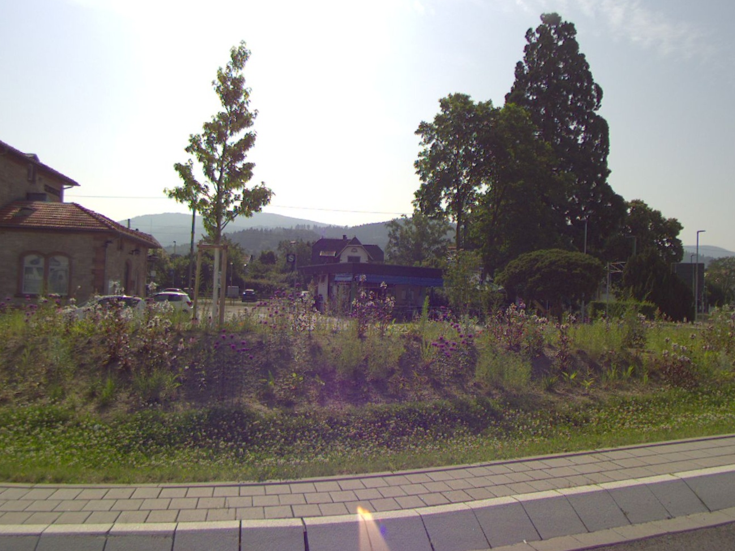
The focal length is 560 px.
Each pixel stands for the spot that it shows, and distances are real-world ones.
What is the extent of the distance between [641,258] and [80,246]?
5809 centimetres

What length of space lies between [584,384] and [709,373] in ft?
9.65

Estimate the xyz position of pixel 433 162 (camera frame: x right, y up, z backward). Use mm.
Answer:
(5270, 8766, -45531)

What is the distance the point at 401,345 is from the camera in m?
7.74

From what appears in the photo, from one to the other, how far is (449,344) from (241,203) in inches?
312

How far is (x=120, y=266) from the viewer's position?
1269 inches

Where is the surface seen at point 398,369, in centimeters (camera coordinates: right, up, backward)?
(38, -111, -692)

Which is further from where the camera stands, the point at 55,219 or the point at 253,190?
the point at 55,219

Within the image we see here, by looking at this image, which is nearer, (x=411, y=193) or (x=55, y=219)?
(x=55, y=219)

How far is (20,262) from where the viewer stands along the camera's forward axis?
2815 cm

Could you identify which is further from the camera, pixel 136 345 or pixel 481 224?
pixel 481 224

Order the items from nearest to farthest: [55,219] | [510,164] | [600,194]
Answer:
[55,219]
[510,164]
[600,194]

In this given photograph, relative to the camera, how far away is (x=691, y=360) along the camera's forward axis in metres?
8.68

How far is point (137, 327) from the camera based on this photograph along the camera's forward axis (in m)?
7.18

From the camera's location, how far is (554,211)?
50713mm

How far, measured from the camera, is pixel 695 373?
8803 mm

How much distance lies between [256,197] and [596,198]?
45018 millimetres

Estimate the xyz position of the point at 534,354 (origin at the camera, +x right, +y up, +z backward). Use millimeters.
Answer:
(2461, -1130, -8447)

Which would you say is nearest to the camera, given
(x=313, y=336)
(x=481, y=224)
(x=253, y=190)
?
(x=313, y=336)

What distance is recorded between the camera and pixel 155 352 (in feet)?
22.5

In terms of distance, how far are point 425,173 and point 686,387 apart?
127 feet

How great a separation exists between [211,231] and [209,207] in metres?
0.74

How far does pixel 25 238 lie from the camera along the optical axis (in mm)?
28112
